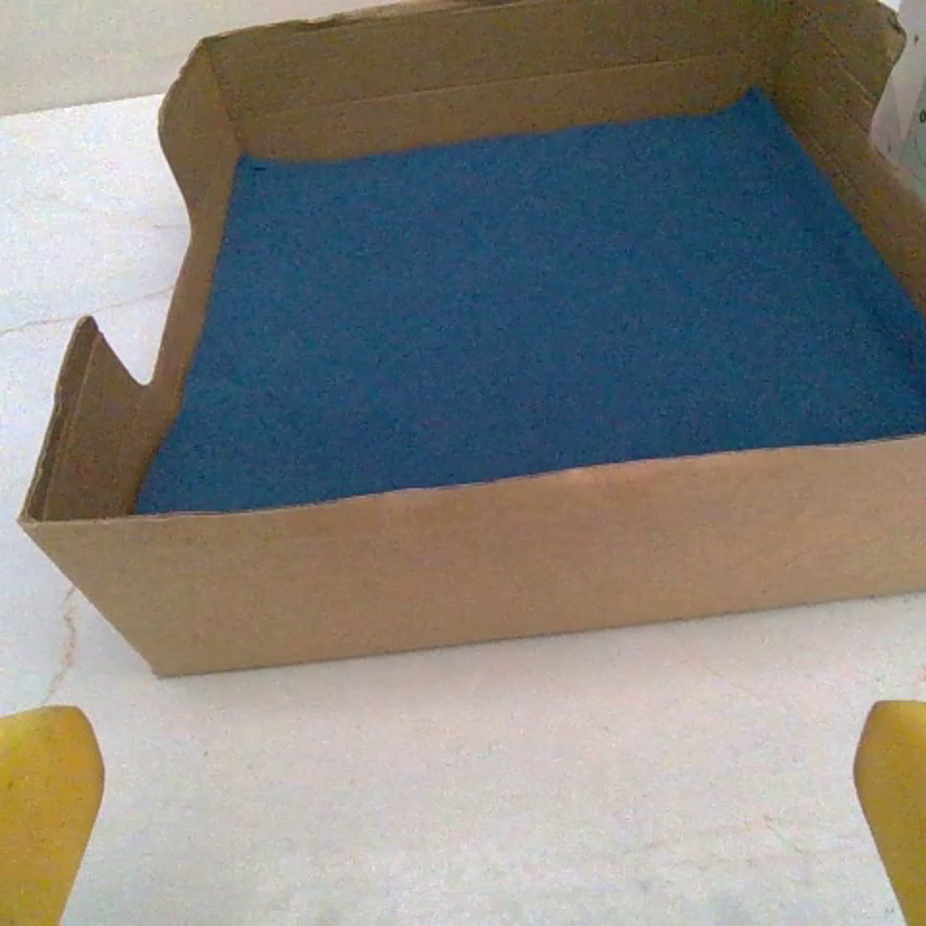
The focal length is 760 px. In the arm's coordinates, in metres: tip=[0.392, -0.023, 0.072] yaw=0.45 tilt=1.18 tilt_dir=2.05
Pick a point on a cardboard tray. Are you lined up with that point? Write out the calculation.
Cardboard tray: pixel (558, 548)
Spot straight below the gripper: (500, 869)
Error right in the image ≈ 0.013 m
Error up in the image ≈ 0.041 m
Image right, in the arm's axes = (cos(yaw), sin(yaw)) = (cos(0.45), sin(0.45)) = (0.900, 0.435)
Image up, in the arm's axes = (-sin(yaw), cos(yaw)) = (-0.435, 0.900)
Move = error right × image right + error up × image up = 0.013 × (0.900, 0.435) + 0.041 × (-0.435, 0.900) = (-0.006, 0.043) m
Goal = tip + move = (0.392, -0.023) + (-0.006, 0.043) = (0.386, 0.020) m
Length of the move = √((-0.006)² + 0.043²) = 0.043 m
Lined up (within 0.02 m)? 0.043 ≥ 0.02, so no
